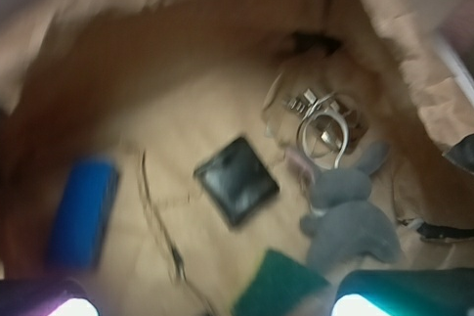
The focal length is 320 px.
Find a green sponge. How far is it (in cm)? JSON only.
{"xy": [277, 290], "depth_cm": 19.8}
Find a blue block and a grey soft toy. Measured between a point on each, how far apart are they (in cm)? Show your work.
Blue block: pixel (83, 211), depth ≈ 21.0 cm
Grey soft toy: pixel (352, 215), depth ≈ 19.2 cm
Difference in the image plane ≈ 16.8 cm
Depth difference = 21.0 − 19.2 = 1.8 cm
Straight-line distance = √(difference in the image plane² + depth difference²) = √(16.8² + 1.8²) = 16.9 cm
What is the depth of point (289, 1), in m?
0.172
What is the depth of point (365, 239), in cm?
18.8
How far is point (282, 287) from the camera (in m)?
0.198
